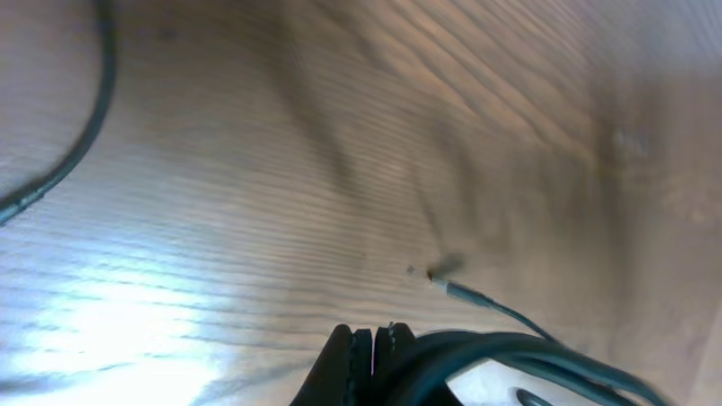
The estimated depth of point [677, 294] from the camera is 0.552 meters.
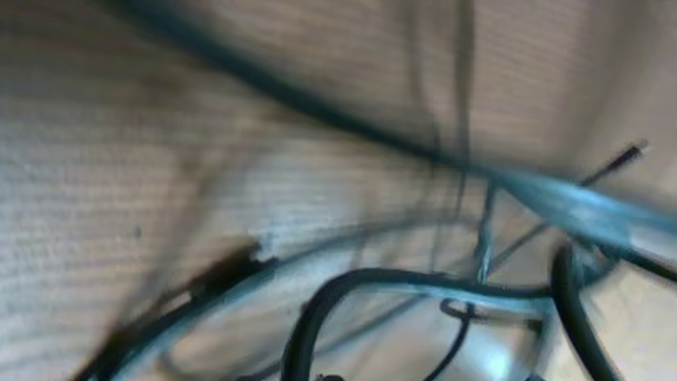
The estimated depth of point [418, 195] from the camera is 0.236 meters.
